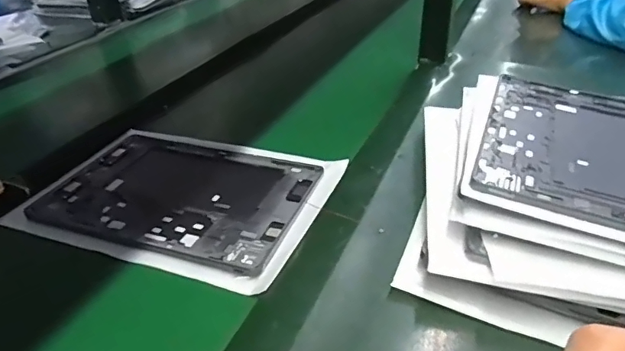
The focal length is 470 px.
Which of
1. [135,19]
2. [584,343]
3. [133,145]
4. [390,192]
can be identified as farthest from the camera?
[135,19]

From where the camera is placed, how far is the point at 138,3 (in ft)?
3.42

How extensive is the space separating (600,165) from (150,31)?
0.99 m

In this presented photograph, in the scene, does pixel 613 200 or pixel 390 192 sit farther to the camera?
pixel 390 192

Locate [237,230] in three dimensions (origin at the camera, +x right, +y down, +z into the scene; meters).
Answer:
(-0.069, 0.050, 0.428)

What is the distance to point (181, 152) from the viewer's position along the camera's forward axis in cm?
55.2

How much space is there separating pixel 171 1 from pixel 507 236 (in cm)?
102.3

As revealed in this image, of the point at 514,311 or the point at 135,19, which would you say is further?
the point at 135,19

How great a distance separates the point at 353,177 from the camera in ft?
1.60

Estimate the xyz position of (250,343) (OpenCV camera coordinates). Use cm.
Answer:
(-4.2, 11.5, 31.8)

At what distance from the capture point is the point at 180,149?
557 mm

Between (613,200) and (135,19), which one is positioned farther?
(135,19)

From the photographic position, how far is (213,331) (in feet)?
1.21

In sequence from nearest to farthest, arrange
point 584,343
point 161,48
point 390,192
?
point 584,343 < point 390,192 < point 161,48

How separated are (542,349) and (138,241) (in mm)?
336

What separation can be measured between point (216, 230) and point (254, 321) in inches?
4.67

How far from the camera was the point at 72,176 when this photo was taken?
1.690 feet

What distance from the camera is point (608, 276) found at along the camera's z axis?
333 millimetres

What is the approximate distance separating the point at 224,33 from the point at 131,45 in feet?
1.48

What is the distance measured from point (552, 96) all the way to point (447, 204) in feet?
0.77

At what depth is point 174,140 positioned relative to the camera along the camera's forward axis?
582mm

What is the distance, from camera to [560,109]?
1.667 ft

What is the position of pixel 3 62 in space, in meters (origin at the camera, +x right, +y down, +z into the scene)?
(-0.519, -0.191, 0.786)
